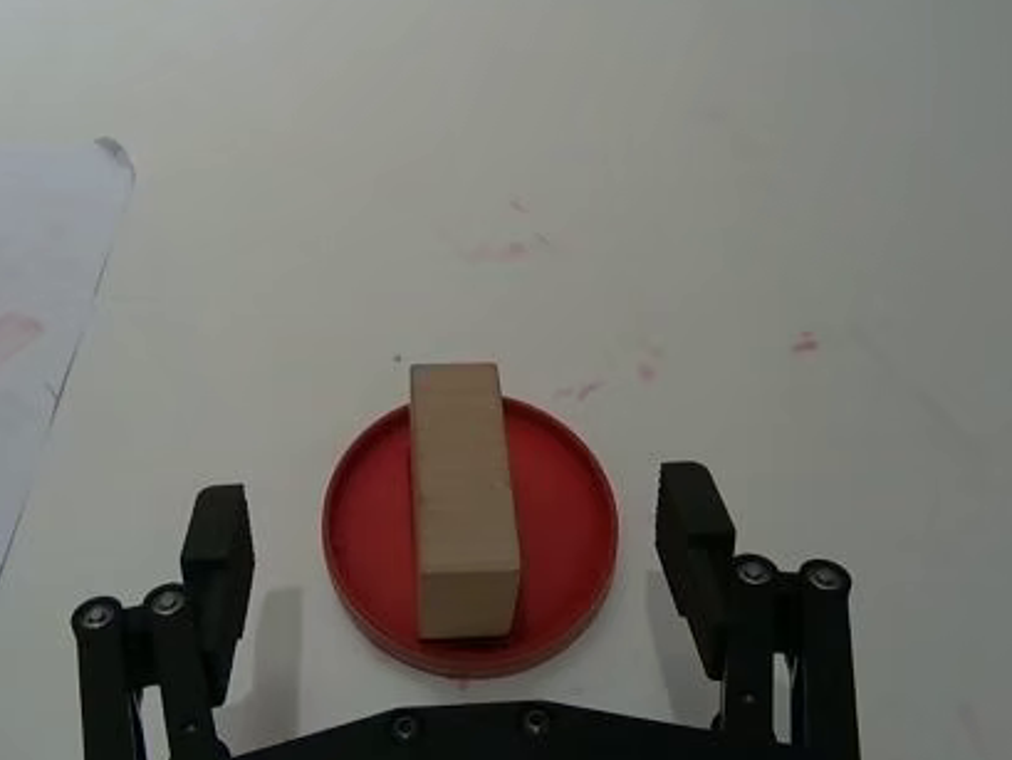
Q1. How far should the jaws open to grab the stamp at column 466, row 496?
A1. 1.9 cm.

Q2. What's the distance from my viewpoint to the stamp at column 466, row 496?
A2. 18.6 cm.

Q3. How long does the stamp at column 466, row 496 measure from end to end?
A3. 5.5 cm.

